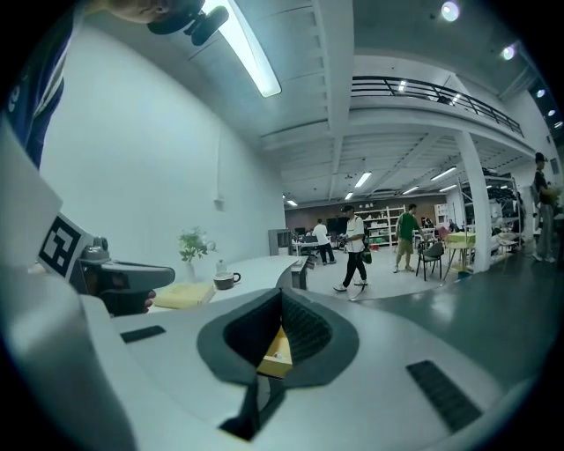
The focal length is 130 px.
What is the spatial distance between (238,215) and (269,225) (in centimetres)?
75.7

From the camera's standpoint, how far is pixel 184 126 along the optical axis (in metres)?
0.69

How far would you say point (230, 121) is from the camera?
1.21m

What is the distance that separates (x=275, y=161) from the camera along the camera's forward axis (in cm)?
264.3

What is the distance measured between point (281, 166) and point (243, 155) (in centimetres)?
175.6

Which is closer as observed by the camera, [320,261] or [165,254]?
[165,254]

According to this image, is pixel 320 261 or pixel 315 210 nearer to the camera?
pixel 320 261

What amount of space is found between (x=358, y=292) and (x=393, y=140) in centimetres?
303.6

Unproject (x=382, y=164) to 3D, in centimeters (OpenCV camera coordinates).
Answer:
(272.5, -162.7, 291.6)

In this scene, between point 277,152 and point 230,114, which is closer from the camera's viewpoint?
point 230,114

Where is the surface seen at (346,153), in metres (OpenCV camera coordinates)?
(1.435, -1.572, 2.588)

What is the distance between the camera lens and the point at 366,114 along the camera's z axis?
4.530ft

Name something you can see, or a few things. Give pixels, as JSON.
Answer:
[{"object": "drawer", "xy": [280, 348]}]

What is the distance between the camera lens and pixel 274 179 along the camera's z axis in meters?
2.45

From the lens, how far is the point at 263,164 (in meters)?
2.01

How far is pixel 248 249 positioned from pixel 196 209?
727 mm

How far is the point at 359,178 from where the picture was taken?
3.20 metres

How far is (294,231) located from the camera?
16.603 ft
